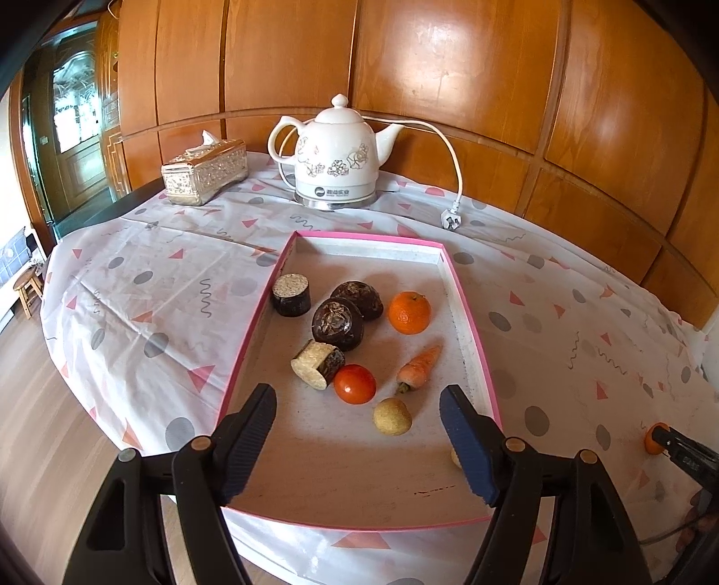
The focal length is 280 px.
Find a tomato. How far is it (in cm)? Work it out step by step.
Location: (355, 384)
Endpoints: (333, 384), (375, 384)
Size in pixels = 375 - 333 = 42 px
Physical size ~ 3.0 cm
Distance from the camera = focal length * physical size / size in pixels = 280 * 3.0 / 42 = 20.0 cm
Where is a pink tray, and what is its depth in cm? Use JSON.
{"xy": [326, 470], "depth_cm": 16.2}
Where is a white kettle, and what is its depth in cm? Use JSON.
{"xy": [338, 157], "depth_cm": 38.0}
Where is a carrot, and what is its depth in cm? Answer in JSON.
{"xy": [413, 374], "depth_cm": 20.0}
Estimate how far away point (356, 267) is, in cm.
32.1
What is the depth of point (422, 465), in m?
0.17
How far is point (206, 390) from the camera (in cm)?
19.5
